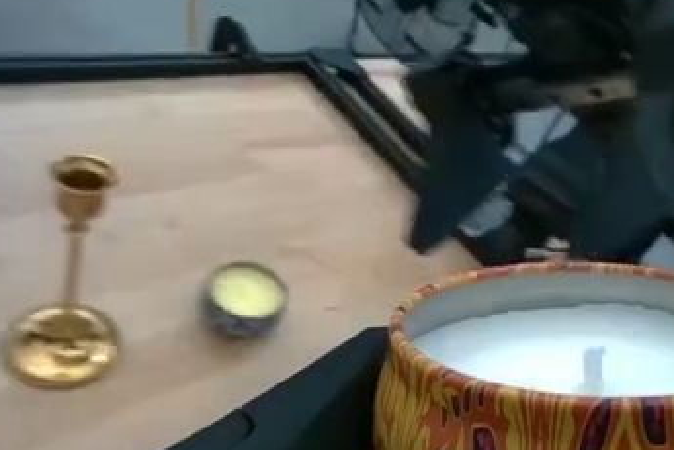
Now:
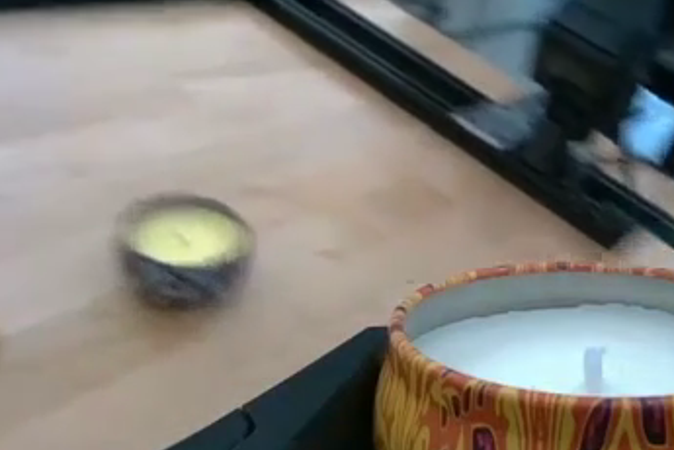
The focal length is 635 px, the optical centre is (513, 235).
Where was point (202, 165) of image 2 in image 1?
[257, 226]
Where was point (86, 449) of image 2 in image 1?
[173, 427]
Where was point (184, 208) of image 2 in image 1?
[246, 270]
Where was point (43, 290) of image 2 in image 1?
[150, 315]
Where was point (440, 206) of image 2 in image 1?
[422, 278]
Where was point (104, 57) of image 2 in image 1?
[195, 124]
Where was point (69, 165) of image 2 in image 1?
[168, 218]
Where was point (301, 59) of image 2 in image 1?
[339, 134]
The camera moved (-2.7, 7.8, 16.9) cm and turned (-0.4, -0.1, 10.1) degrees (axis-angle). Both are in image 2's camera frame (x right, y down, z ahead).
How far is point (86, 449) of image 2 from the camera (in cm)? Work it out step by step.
Same point in image 1: (173, 427)
Lens distortion: small
Corrected for the turn = (173, 427) rotated by (0.4, 0.1, -10.1) degrees = (214, 478)
Disparity in x = 214 - 86 = 128 px
Pixels from centre = 214 - 513 = -299 px
Depth = (focal length · move right - pixels from centre · move ahead) / disparity = (635 · (-2.7) - (-299) · 16.9) / 128 = (-1714.5 - (-5053.1)) / 128 = 3338.6 / 128 = 26.1 cm
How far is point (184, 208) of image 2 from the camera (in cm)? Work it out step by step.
Same point in image 1: (246, 270)
Lens distortion: small
Corrected for the turn = (246, 270) rotated by (0.4, 0.1, -10.1) degrees = (257, 312)
Disparity in y = 312 - 208 = 104 px
Pixels from centre = 312 - 235 = 77 px
Depth = (focal length · move down - pixels from centre · move ahead) / disparity = (635 · 7.8 - 77 · 16.9) / 104 = (4953 - 1301.3) / 104 = 3651.7 / 104 = 35.1 cm
